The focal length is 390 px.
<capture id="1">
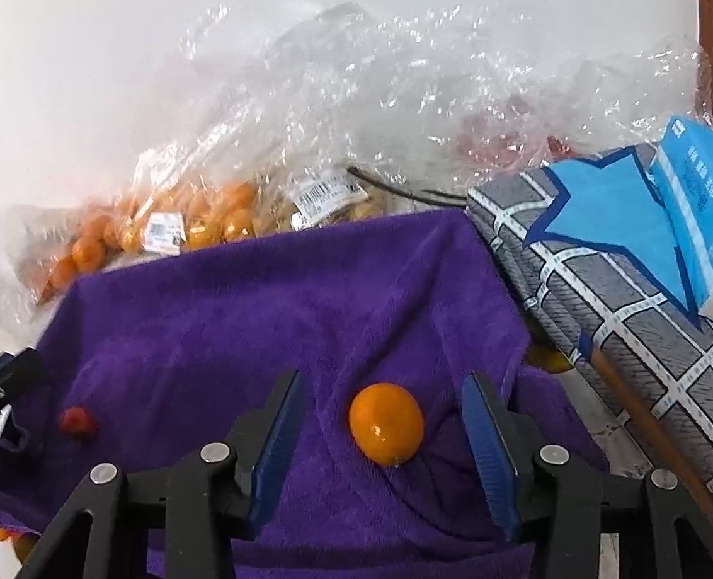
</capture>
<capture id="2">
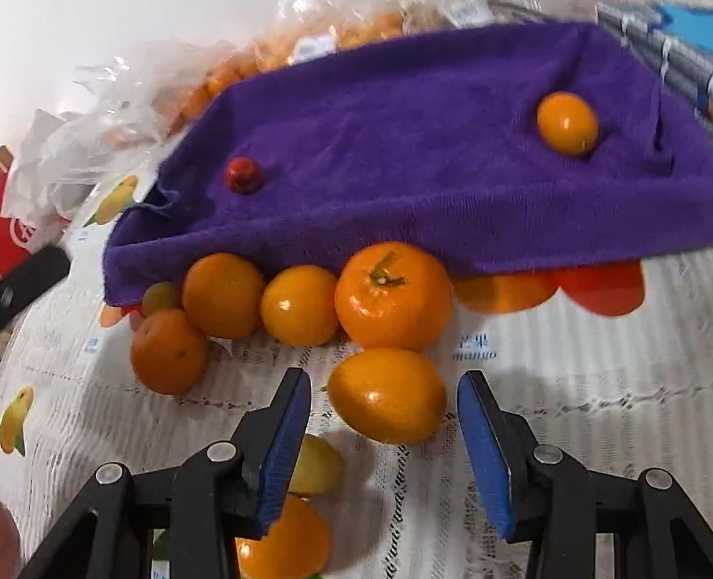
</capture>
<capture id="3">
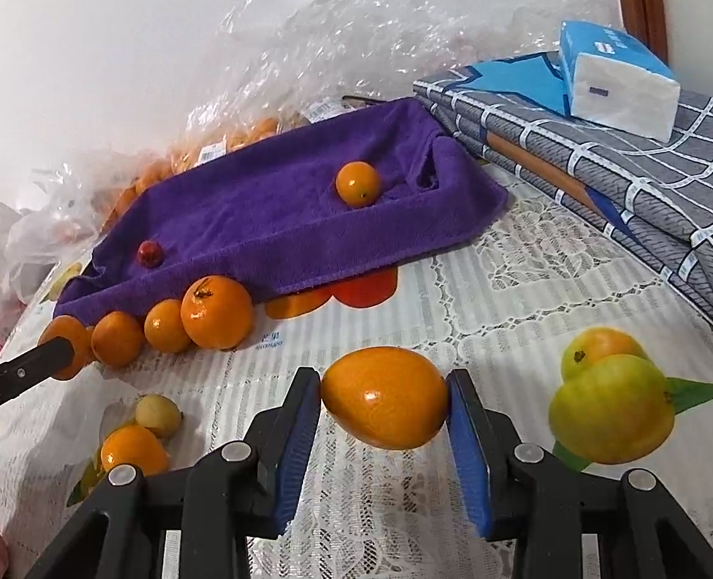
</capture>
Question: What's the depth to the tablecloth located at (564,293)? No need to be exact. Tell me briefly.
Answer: Maybe 0.17 m.

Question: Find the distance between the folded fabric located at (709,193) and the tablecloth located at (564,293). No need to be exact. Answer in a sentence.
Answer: They're about 0.12 m apart.

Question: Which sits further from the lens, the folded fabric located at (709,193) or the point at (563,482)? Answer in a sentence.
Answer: The more distant is the folded fabric located at (709,193).

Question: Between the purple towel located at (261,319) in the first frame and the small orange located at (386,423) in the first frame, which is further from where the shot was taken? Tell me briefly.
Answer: the purple towel

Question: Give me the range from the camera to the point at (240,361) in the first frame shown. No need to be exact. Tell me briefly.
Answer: 0.22 m, roughly.

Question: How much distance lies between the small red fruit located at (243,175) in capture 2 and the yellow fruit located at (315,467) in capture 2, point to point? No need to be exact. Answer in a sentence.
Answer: I get 0.18 m.

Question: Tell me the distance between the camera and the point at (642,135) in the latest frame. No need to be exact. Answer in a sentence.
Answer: I'd say 0.22 m.

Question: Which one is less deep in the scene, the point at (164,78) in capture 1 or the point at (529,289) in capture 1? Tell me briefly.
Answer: Going with the point at (529,289) in capture 1.

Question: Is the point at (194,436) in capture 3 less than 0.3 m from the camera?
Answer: Yes

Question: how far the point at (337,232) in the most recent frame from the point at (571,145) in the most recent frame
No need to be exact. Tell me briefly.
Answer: About 0.14 m apart.

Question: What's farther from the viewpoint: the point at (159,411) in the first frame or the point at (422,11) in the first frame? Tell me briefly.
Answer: the point at (422,11) in the first frame

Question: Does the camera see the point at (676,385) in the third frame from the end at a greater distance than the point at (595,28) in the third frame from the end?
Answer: No

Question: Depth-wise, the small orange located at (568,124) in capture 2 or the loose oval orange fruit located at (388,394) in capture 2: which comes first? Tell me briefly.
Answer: The loose oval orange fruit, it seems.

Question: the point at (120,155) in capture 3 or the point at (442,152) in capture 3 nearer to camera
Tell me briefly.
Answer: Looks like the point at (442,152) in capture 3.

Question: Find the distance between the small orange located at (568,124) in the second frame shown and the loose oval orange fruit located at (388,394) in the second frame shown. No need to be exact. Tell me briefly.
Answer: 0.15 m

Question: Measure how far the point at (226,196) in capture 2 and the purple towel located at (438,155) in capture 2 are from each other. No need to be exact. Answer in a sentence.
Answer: My estimate is 0.14 m.

